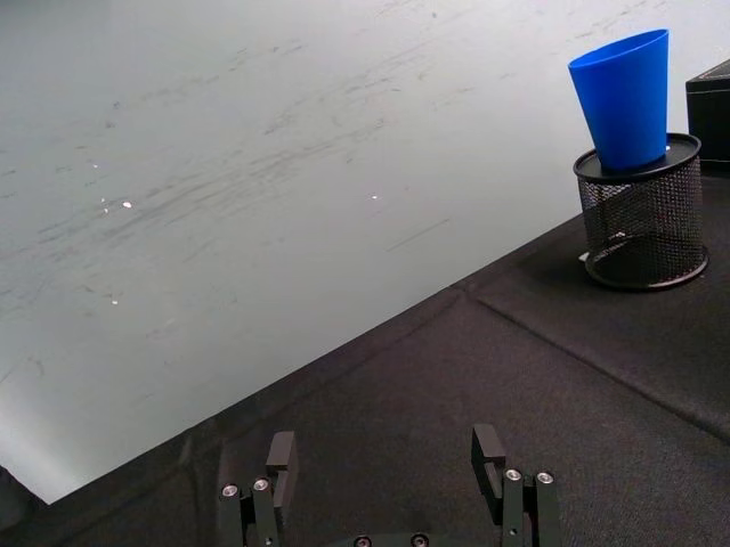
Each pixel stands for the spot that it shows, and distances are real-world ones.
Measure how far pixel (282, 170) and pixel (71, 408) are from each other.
47.1 cm

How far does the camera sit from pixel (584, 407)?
28.1 cm

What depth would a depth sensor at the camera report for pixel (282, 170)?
64.6 cm

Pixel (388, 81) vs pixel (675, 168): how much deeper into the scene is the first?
34.6 cm

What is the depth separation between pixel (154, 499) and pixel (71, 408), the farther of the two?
30.7 cm

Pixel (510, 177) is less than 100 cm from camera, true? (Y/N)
Y

